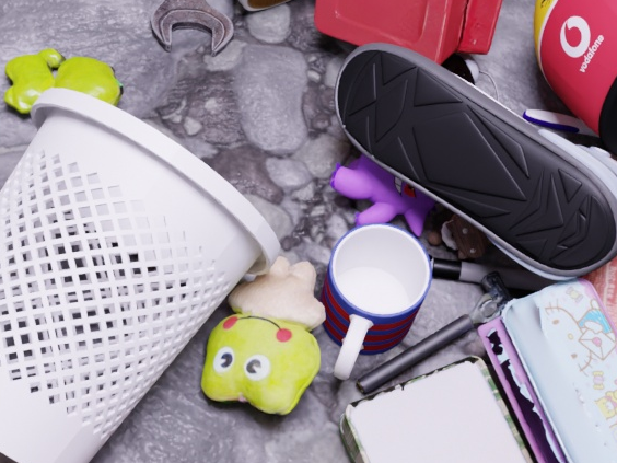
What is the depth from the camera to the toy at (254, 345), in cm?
72.6
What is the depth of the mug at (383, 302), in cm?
74.1
